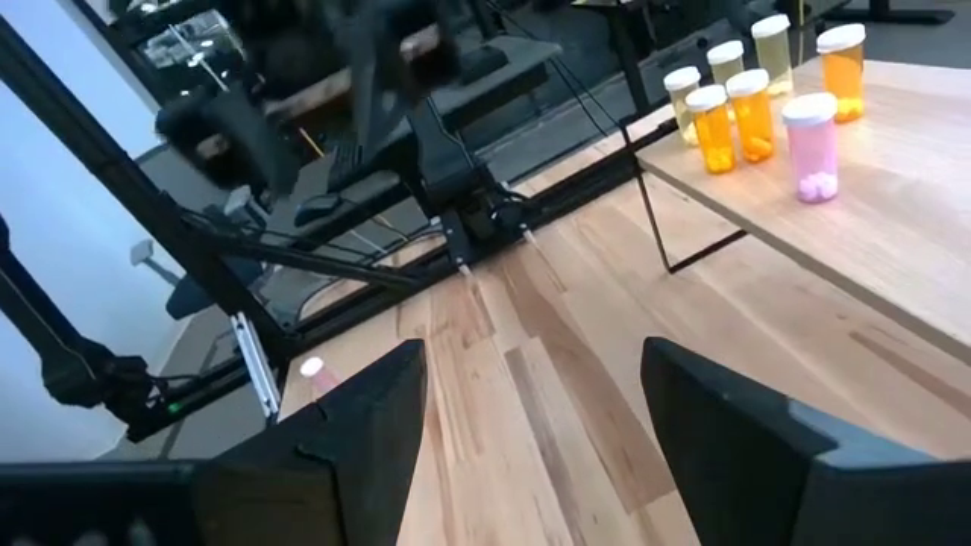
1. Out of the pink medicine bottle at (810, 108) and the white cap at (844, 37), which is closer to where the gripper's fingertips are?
The pink medicine bottle
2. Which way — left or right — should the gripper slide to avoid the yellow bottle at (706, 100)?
Left
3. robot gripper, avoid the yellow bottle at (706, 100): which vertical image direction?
Down
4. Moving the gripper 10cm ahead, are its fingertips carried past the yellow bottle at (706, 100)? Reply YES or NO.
NO
